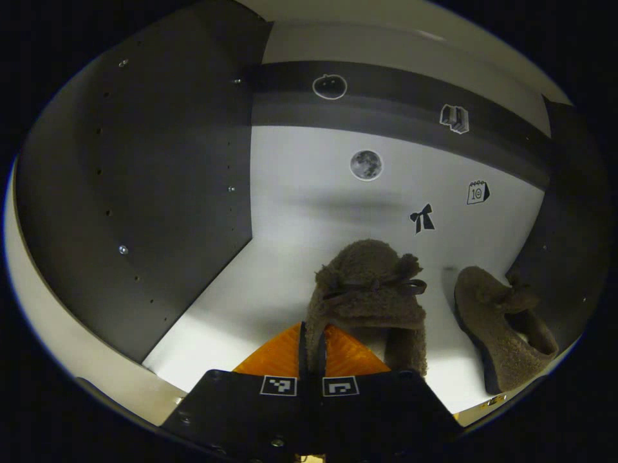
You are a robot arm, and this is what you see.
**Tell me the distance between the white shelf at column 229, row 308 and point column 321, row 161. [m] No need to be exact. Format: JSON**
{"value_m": 0.22}

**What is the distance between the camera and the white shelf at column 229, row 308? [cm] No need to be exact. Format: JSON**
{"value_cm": 19}

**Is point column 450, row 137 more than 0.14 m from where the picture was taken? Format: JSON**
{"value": true}

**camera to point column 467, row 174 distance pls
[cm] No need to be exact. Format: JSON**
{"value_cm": 21}

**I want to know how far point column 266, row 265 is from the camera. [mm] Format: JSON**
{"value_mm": 264}

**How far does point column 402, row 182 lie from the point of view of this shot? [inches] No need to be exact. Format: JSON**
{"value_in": 9}

